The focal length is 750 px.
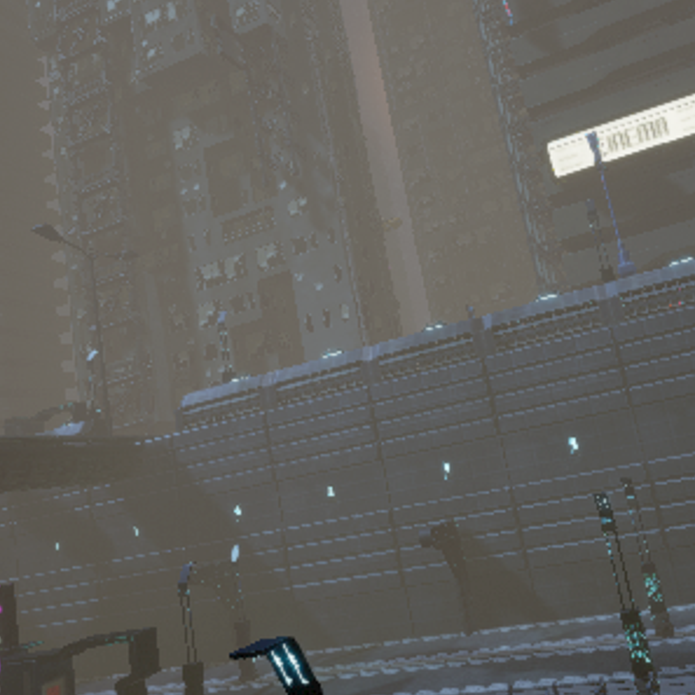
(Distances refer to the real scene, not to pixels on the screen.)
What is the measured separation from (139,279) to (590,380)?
3969cm

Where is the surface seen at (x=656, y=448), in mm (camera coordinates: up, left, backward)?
(-4283, -13252, -31108)

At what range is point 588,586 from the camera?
31.8m

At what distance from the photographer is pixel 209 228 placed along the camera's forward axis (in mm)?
60051

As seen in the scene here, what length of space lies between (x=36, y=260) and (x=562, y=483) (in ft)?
210

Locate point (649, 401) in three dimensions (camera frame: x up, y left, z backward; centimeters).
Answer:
(-230, -1301, -3122)

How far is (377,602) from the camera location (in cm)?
3588

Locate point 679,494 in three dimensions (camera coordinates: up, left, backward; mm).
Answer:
(-6133, -13914, -30347)

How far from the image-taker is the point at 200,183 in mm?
60913

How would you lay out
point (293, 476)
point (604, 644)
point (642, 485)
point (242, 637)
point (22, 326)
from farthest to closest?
point (22, 326), point (293, 476), point (242, 637), point (642, 485), point (604, 644)

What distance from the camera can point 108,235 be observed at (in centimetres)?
6246

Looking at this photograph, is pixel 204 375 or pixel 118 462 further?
pixel 204 375

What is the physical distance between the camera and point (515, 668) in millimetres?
26024

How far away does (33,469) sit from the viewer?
3573 centimetres

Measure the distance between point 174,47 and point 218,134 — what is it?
7417 millimetres

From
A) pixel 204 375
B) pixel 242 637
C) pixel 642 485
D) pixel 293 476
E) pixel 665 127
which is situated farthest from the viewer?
pixel 204 375

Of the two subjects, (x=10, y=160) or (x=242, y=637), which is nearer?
(x=242, y=637)

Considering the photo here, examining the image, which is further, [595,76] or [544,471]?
[595,76]

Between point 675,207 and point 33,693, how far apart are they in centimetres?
4019

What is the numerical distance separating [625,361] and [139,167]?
1796 inches

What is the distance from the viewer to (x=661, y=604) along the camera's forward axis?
85.2 feet

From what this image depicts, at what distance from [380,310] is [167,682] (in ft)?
104

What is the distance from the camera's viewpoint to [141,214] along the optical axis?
203 ft
